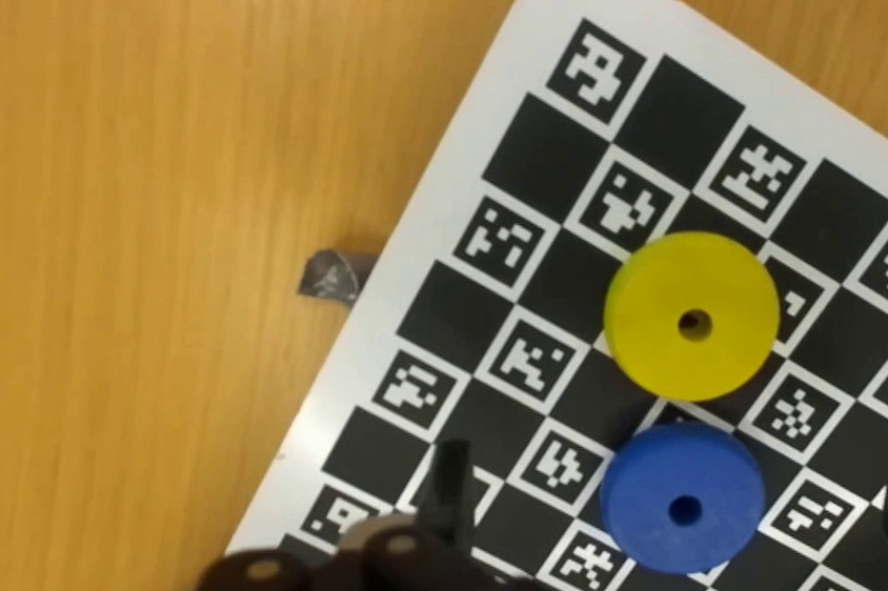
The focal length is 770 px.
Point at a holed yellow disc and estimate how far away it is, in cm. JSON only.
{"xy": [690, 302], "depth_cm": 16.2}
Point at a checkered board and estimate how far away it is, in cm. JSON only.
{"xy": [634, 134], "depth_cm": 16.0}
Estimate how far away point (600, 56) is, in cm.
15.5
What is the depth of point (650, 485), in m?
0.177
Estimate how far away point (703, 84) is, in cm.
15.7
